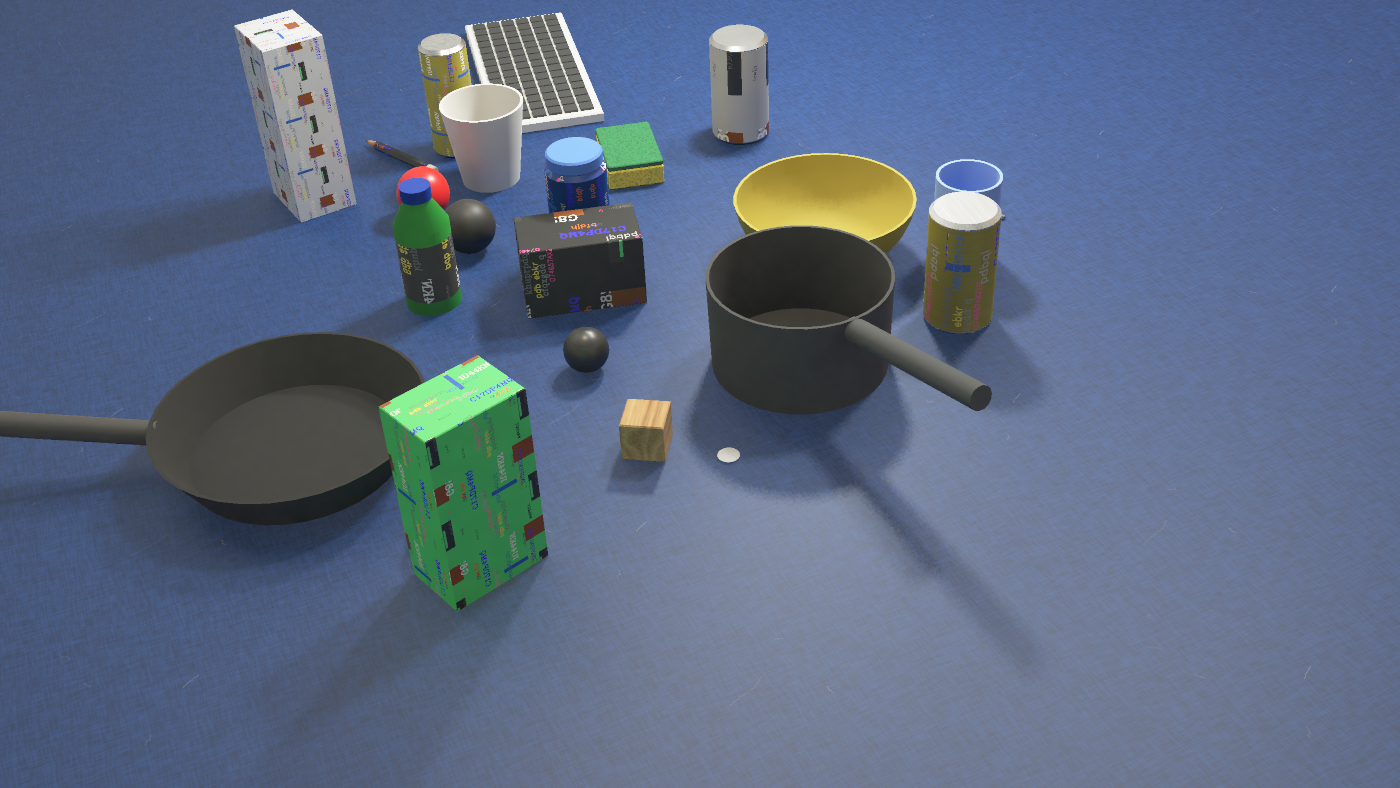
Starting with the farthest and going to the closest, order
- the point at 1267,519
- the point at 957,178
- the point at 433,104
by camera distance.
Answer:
the point at 433,104 → the point at 957,178 → the point at 1267,519

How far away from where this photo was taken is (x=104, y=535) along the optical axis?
128.9cm

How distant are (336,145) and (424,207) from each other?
243mm

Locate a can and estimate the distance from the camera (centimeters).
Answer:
[961, 262], 141.4 centimeters

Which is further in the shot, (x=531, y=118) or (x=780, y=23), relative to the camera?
(x=780, y=23)

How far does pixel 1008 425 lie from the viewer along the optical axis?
135.6 cm

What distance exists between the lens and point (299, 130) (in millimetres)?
1623

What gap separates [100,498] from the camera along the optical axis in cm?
132.7

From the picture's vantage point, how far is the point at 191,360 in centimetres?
148.3

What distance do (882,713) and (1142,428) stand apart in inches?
15.88

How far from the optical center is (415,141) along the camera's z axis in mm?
1818

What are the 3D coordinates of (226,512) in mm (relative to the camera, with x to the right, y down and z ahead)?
(-391, 98, 1276)

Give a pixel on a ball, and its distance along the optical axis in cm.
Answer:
[471, 225], 157.8 cm

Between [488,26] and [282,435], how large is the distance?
0.836m

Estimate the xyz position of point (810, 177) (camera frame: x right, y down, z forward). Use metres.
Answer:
(0.116, -0.228, 1.625)

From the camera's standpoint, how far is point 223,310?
1550mm

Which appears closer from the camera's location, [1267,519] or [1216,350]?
[1267,519]

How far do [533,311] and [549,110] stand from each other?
409mm

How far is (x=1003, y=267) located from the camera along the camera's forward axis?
1556 mm
